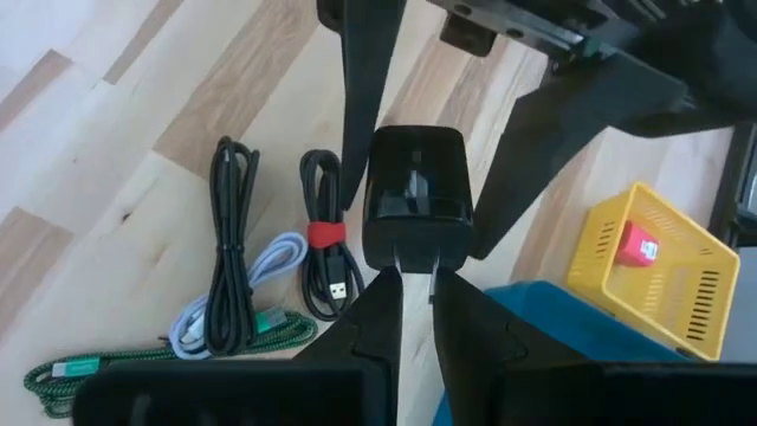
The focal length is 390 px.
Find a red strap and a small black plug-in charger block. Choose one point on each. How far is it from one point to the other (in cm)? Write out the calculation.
Red strap: pixel (327, 232), depth ≈ 28.2 cm
Small black plug-in charger block: pixel (419, 205), depth ≈ 10.9 cm
Gap across the image ≈ 5.2 cm
Depth gap = 28.2 - 10.9 = 17.3 cm
Distance = √(gap across the image² + depth gap²) = √(5.2² + 17.3²) = 18.1 cm
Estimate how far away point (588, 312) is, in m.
0.309
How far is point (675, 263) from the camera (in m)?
0.415
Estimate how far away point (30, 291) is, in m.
0.242
